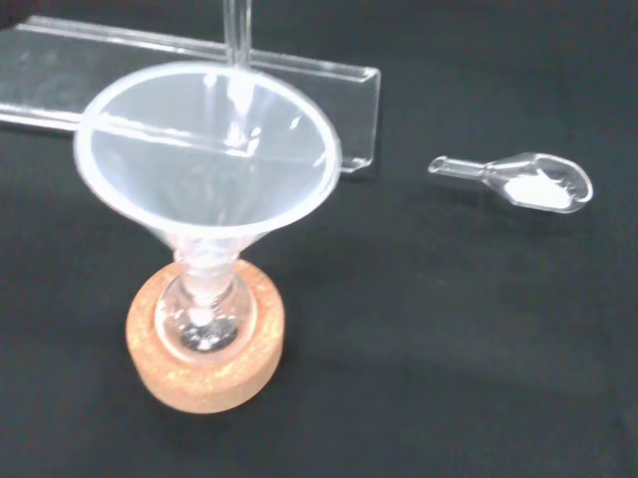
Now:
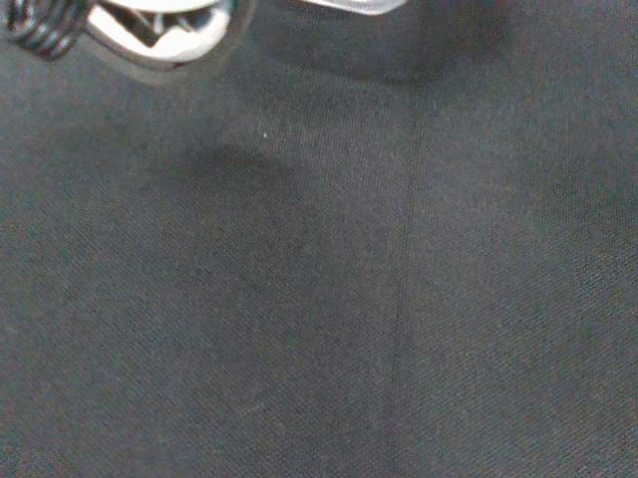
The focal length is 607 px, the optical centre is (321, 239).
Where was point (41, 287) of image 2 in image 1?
[483, 308]
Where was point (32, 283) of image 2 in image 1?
[479, 306]
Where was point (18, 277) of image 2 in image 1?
[474, 305]
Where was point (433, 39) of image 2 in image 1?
[594, 216]
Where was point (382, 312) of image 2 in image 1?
[603, 315]
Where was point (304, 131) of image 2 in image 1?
[555, 252]
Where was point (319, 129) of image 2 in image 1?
[561, 252]
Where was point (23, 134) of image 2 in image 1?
[457, 257]
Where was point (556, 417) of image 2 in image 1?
out of view
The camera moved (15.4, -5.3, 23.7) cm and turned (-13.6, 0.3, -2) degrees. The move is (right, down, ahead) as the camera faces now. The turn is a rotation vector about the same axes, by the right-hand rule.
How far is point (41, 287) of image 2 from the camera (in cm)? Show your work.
Match in image 1: (483, 308)
Lens distortion: small
Without the rotation = (483, 308) rotated by (13.6, -0.3, 2) degrees = (480, 169)
Parallax in x = 480 - 41 = 439 px
Pixels from centre = 480 - 321 = 159 px
Depth = (focal length * move right - pixels from centre * move ahead) / parallax = (607 * 15.4 - 159 * 23.7) / 439 = (9347.8 - 3768.3) / 439 = 5579.5 / 439 = 12.7 cm
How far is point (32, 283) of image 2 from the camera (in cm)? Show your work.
Match in image 1: (479, 306)
Lens distortion: small
Without the rotation = (479, 306) rotated by (13.6, -0.3, 2) degrees = (476, 167)
Parallax in x = 476 - 32 = 444 px
Pixels from centre = 476 - 321 = 155 px
Depth = (focal length * move right - pixels from centre * move ahead) / parallax = (607 * 15.4 - 155 * 23.7) / 444 = (9347.8 - 3673.5) / 444 = 5674.3 / 444 = 12.8 cm
